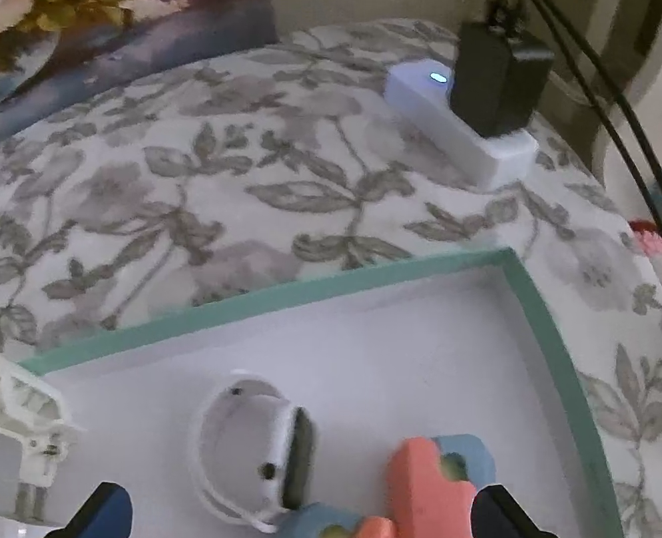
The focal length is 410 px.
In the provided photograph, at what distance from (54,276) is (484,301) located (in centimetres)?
24.9

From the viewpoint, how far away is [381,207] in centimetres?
23.7

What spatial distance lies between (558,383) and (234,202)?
199 millimetres

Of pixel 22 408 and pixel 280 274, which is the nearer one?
pixel 22 408

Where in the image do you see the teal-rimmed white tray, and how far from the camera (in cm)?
[544, 323], 16.5 cm

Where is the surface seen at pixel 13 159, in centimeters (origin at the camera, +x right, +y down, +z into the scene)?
(-29.7, -12.9, 30.3)

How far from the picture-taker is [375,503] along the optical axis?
0.472 feet

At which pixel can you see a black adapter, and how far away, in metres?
(477, 104), 0.224 metres

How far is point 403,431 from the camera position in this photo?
0.528ft

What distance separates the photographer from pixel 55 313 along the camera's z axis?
0.662ft

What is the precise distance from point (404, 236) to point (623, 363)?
14.4 cm

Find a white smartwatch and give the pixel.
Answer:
(254, 457)

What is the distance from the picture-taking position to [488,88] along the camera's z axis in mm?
209

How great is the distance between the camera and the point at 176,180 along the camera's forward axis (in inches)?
10.06

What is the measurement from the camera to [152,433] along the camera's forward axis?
160 millimetres

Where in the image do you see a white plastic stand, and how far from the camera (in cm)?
(21, 410), 12.5 cm

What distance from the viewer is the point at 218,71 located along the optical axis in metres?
0.344

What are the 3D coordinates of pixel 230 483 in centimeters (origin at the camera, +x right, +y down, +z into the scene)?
(-4.1, 8.7, 14.8)

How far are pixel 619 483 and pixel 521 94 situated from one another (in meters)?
0.213

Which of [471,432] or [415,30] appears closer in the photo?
[471,432]

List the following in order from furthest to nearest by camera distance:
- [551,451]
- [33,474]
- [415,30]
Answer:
[415,30] → [551,451] → [33,474]

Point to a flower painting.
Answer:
(11, 30)
